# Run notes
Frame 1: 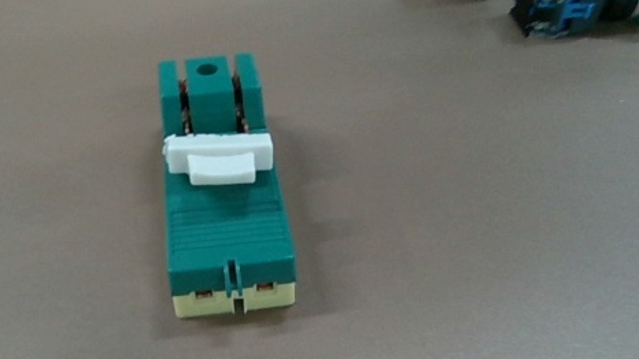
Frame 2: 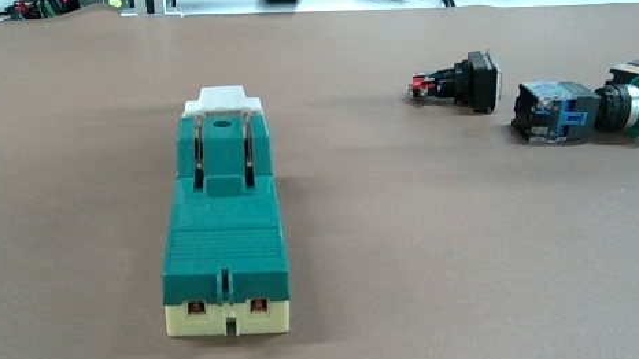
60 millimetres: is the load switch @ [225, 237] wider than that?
no
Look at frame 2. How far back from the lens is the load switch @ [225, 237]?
I'd estimate 193 millimetres.
